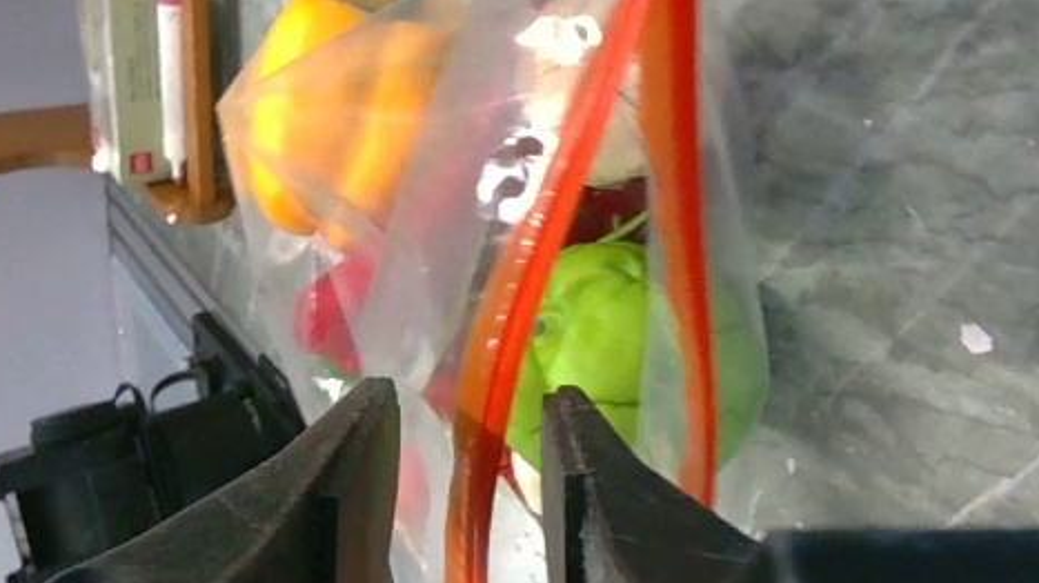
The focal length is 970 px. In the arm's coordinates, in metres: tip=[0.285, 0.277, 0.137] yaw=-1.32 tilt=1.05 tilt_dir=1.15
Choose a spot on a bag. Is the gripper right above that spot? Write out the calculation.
Bag: pixel (374, 103)
Where the gripper would land: (929, 259)
Offset right in the picture ≈ -0.127 m
Offset up in the picture ≈ 0.028 m
Picture right, in the arm's axes = (cos(yaw), sin(yaw)) = (cos(-1.32), sin(-1.32)) = (0.248, -0.969)
Picture up, in the arm's axes = (-sin(yaw), cos(yaw)) = (0.969, 0.248)
Move = offset right × picture right + offset up × picture up = -0.127 × (0.248, -0.969) + 0.028 × (0.969, 0.248) = (-0.004, 0.130) m
New position = tip + move = (0.285, 0.277) + (-0.004, 0.130) = (0.281, 0.407) m
Length of the move = √((-0.004)² + 0.130²) = 0.130 m
Lined up (within 0.02 m)? 0.130 ≥ 0.02, so no
